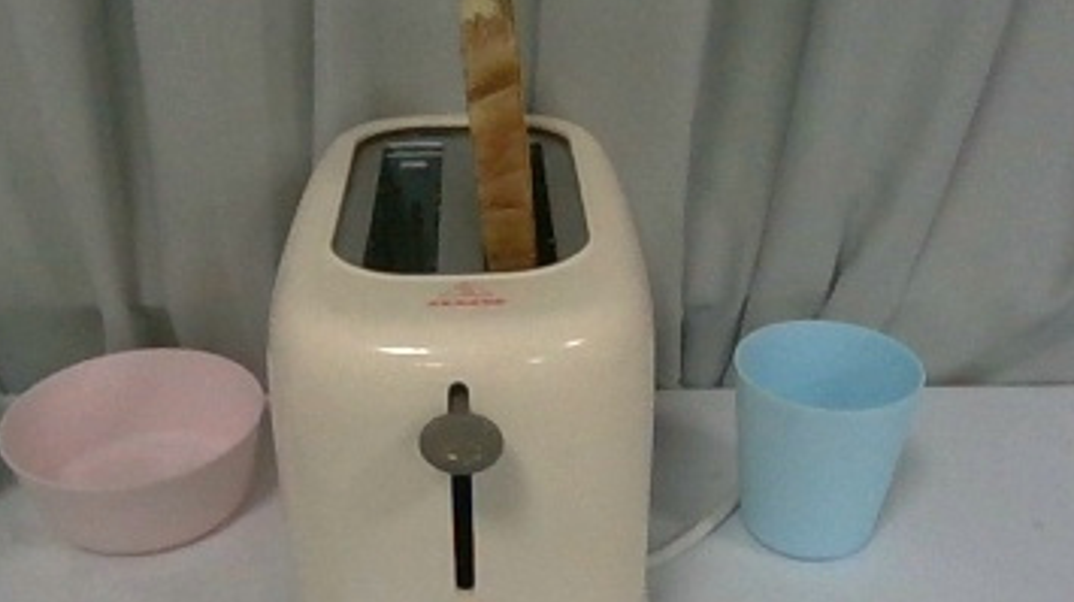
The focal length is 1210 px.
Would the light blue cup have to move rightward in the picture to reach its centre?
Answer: no
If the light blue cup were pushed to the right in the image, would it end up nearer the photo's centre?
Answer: no
